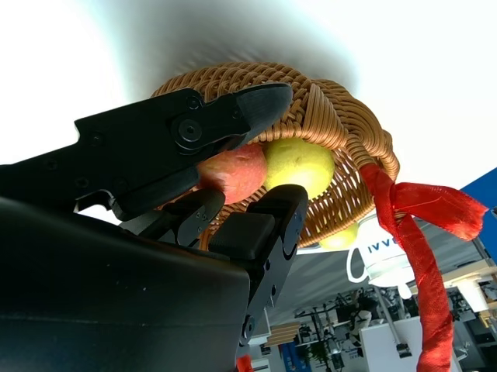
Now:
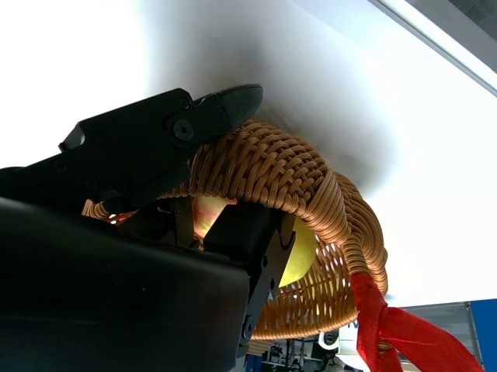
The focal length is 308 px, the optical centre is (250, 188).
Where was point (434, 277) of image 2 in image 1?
[438, 176]
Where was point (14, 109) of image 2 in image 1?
[17, 157]
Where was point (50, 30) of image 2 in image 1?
[42, 54]
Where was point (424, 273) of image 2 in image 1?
[429, 175]
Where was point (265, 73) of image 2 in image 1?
[247, 22]
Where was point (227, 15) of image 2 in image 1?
out of view
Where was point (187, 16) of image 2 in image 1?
out of view
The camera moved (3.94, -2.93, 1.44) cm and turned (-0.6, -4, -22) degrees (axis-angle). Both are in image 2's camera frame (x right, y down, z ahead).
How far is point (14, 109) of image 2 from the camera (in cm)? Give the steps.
In image 1: (17, 157)
Lens distortion: small
Corrected for the turn = (17, 157) rotated by (0.6, 4, 22) degrees = (76, 78)
Shift in x = 76 - 14 = 62 px
Pixels from centre = 76 - 250 = -174 px
Depth = (focal length * move right - pixels from centre * move ahead) / shift = (308 * 3.94 - (-174) * 1.44) / 62 = (1213.52 - (-250.56)) / 62 = 1464.08 / 62 = 23.6 cm
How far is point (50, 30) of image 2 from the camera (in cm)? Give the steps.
In image 1: (42, 54)
Lens distortion: small
Corrected for the turn = (42, 54) rotated by (0.6, 4, 22) degrees = (133, -7)
Shift in x = 133 - 50 = 83 px
Pixels from centre = 133 - 250 = -117 px
Depth = (focal length * move right - pixels from centre * move ahead) / shift = (308 * 3.94 - (-117) * 1.44) / 83 = (1213.52 - (-168.48)) / 83 = 1382 / 83 = 16.7 cm
